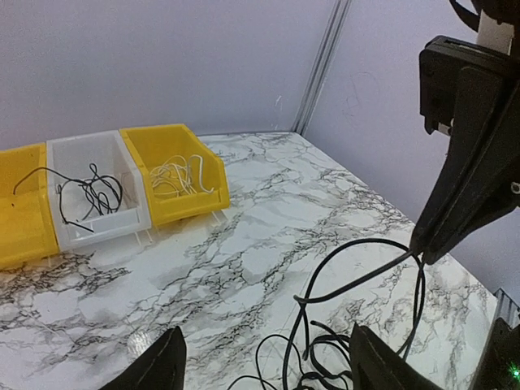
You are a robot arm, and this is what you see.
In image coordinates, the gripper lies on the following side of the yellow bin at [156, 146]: right.
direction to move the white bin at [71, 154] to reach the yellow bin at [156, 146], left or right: right
